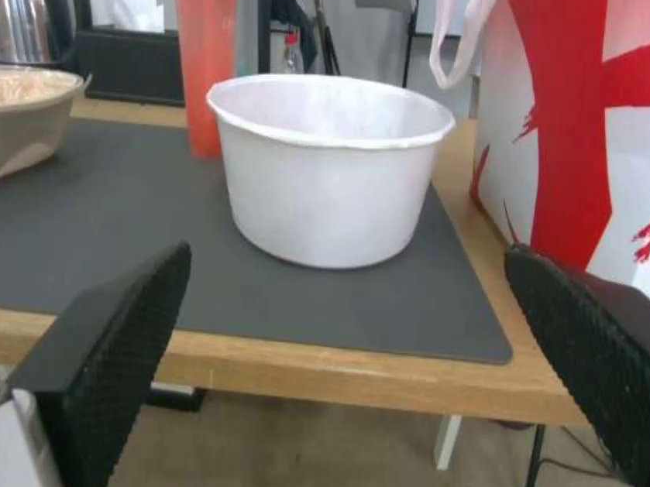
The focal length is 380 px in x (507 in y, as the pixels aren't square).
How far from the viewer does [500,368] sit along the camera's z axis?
0.252 m

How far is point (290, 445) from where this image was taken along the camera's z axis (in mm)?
1224

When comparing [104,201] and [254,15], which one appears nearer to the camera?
[104,201]

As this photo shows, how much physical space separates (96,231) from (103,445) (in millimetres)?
327

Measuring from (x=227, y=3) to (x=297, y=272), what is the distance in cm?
29.2

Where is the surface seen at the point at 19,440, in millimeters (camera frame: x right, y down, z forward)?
(-49, 24, 59)

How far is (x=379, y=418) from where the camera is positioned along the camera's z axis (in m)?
1.332

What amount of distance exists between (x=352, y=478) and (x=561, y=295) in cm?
119.9

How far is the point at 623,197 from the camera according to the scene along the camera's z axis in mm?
224

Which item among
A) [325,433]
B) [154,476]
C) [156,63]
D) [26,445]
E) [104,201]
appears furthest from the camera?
[325,433]

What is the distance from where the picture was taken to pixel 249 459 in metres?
1.170

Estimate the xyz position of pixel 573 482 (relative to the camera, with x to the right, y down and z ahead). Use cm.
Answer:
(78.5, 56.7, 118.8)

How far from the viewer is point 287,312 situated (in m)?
0.281

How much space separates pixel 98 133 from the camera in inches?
22.46

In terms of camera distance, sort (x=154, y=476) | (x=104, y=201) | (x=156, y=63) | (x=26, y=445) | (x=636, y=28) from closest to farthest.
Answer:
(x=26, y=445)
(x=636, y=28)
(x=104, y=201)
(x=156, y=63)
(x=154, y=476)

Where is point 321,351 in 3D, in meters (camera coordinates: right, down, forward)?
(-0.003, 0.055, 0.255)

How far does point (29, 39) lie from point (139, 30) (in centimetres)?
20.7

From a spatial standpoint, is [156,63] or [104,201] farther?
[156,63]

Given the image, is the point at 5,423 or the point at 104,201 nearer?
the point at 5,423

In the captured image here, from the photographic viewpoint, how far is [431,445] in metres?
1.288

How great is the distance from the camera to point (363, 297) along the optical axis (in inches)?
11.93

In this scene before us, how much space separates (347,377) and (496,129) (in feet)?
0.717

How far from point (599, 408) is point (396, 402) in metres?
0.172
